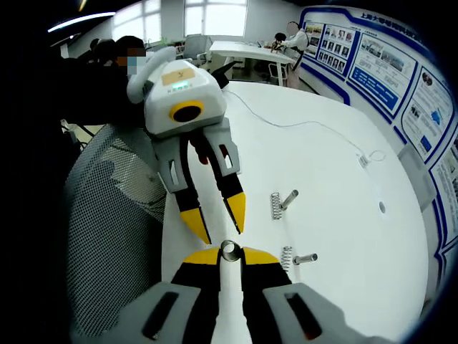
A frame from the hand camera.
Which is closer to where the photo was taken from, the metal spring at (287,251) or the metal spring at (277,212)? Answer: The metal spring at (287,251)
